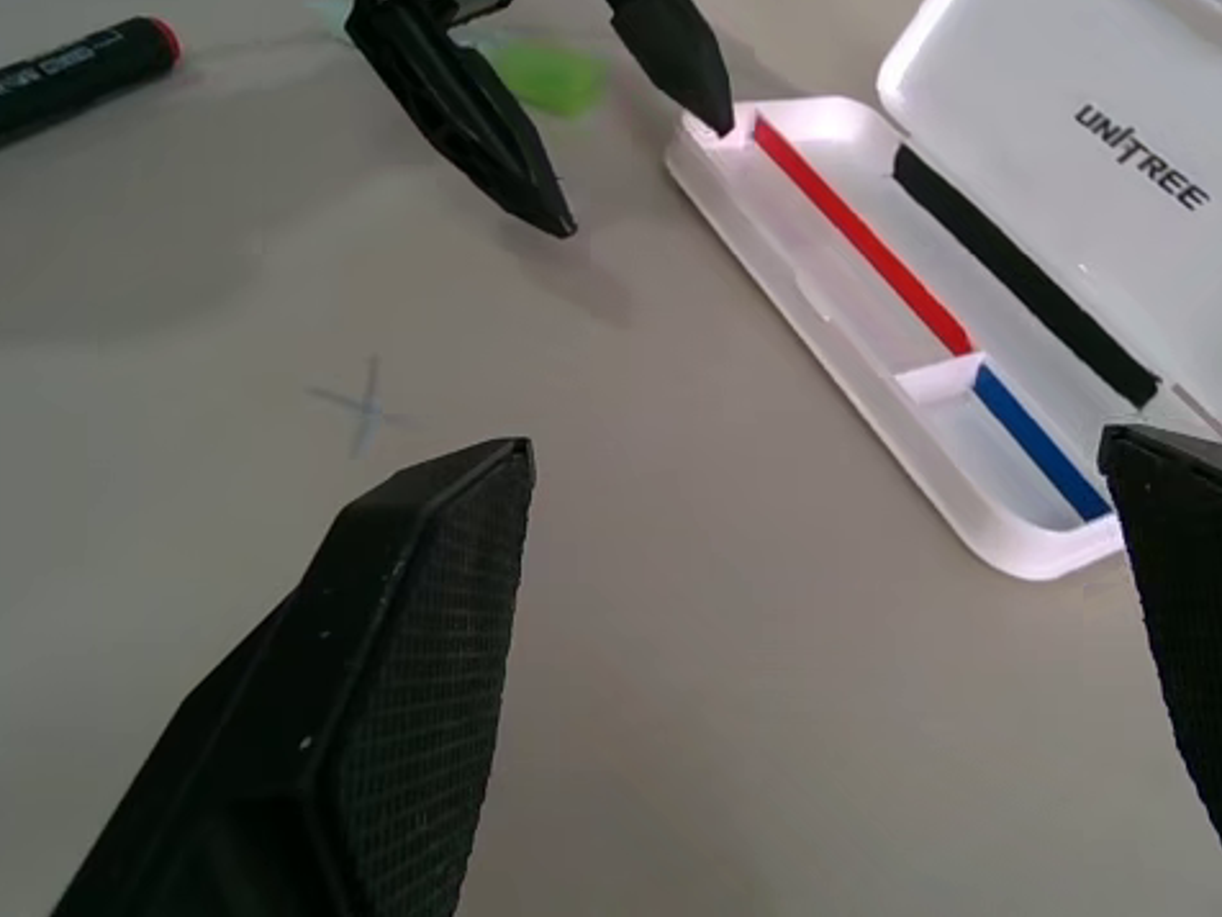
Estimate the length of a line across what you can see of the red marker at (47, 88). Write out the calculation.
True span ≈ 2.0 cm
Endpoints: (34, 58), (61, 119)
Span in the image = √((61 − 34)² + (119 − 58)²) = 67 px
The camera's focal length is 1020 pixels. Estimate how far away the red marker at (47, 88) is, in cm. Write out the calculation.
Distance = focal length × true span ÷ span in the image = 1020 × 2.0 ÷ 67 = 30.4 cm
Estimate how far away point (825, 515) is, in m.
0.258
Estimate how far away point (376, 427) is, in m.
0.245
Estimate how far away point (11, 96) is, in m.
0.295
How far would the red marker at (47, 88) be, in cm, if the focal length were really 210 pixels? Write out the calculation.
Distance = focal length × true span ÷ span in the image = 210 × 2.0 ÷ 67 = 6.3 cm
